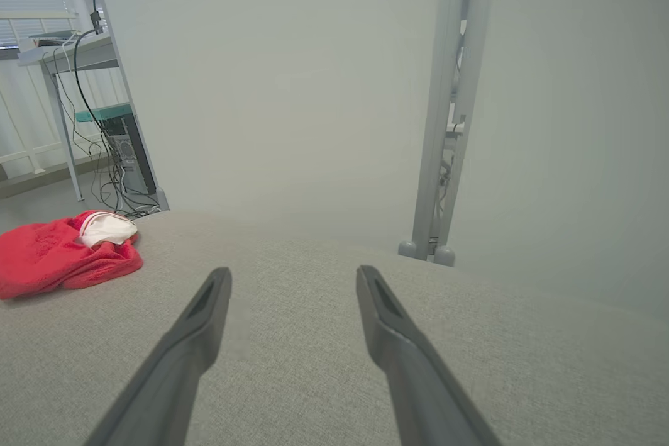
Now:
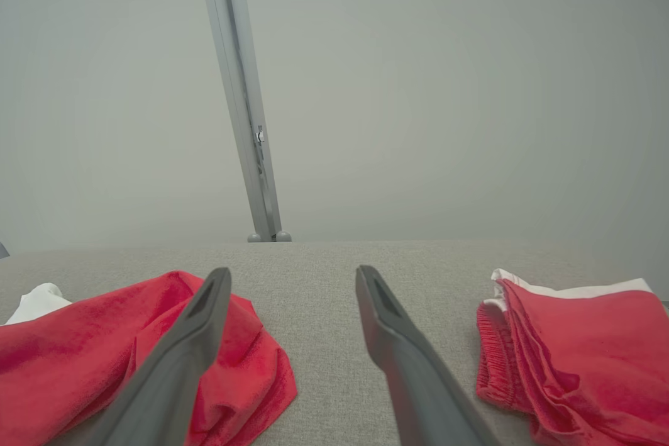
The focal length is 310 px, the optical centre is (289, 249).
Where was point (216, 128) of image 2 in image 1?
[404, 110]
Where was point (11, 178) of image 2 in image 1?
[183, 134]
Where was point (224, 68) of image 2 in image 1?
[438, 37]
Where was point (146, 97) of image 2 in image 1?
[332, 65]
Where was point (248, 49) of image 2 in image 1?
[479, 13]
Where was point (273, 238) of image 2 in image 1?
[431, 252]
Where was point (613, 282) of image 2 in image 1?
out of view
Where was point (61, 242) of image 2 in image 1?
[212, 201]
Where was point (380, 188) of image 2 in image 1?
[617, 223]
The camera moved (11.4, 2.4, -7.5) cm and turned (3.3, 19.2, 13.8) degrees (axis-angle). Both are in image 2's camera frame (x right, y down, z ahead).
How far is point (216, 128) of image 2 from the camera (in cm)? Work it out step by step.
Match in image 1: (404, 110)
Lens distortion: small
Corrected for the turn = (404, 110) rotated by (-3.3, -19.2, -13.8) degrees = (264, 127)
Parallax in x = 264 - 216 = 48 px
Pixels from centre = 264 - 289 = -25 px
Depth = (focal length * move right - pixels from centre * move ahead) / parallax = (310 * 11.4 - (-25) * (-7.5)) / 48 = (3534 - 187.5) / 48 = 3346.5 / 48 = 69.7 cm
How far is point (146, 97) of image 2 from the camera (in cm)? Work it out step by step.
Match in image 1: (332, 65)
Lens distortion: small
Corrected for the turn = (332, 65) rotated by (-3.3, -19.2, -13.8) degrees = (185, 90)
Parallax in x = 185 - 146 = 39 px
Pixels from centre = 185 - 289 = -104 px
Depth = (focal length * move right - pixels from centre * move ahead) / parallax = (310 * 11.4 - (-104) * (-7.5)) / 39 = (3534 - 780) / 39 = 2754 / 39 = 70.6 cm
